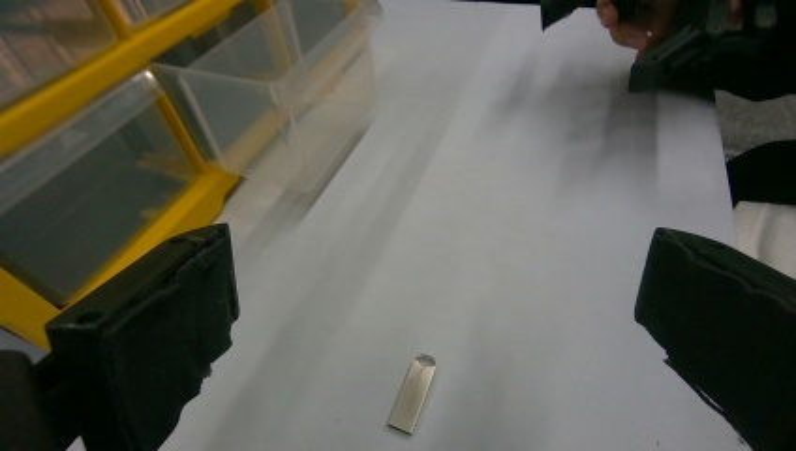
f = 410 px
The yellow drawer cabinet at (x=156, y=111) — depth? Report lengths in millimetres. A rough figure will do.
244 mm
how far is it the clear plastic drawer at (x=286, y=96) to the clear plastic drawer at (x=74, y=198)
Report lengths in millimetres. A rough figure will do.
123 mm
